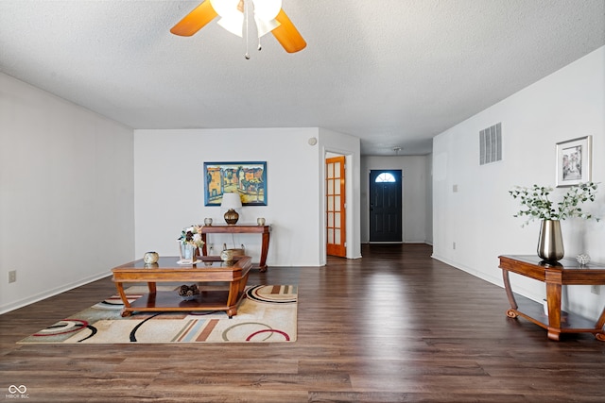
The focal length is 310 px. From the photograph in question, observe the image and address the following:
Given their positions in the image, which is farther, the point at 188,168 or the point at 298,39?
the point at 188,168

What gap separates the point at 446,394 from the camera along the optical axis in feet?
5.77

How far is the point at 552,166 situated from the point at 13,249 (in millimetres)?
5736

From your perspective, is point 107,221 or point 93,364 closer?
point 93,364

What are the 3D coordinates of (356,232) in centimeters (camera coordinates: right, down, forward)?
(111, 64, 622)

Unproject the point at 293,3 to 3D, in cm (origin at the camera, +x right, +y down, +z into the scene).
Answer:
(-6, -131, 201)

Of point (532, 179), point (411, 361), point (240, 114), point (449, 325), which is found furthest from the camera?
point (240, 114)

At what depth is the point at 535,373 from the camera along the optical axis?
6.49 ft

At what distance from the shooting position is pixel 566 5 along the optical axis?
80.5 inches

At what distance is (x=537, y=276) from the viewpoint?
99.2 inches

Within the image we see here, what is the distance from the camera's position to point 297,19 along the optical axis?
2201 millimetres

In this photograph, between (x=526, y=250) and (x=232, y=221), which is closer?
(x=526, y=250)

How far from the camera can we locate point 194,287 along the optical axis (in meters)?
3.31

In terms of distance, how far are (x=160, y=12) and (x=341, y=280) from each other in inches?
145

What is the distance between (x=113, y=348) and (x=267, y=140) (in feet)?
13.1

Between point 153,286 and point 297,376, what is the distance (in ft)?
7.44

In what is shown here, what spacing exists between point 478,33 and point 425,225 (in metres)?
6.75

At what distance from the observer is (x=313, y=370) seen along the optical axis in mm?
2008

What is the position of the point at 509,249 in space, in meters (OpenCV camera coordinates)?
(2.63, 0.61, 3.88)

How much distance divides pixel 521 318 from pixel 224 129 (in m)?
5.00

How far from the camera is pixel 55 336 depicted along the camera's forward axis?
2.51 meters

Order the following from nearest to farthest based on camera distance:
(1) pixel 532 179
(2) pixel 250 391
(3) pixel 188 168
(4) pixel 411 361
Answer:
(2) pixel 250 391 → (4) pixel 411 361 → (1) pixel 532 179 → (3) pixel 188 168

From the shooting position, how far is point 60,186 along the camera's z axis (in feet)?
12.6
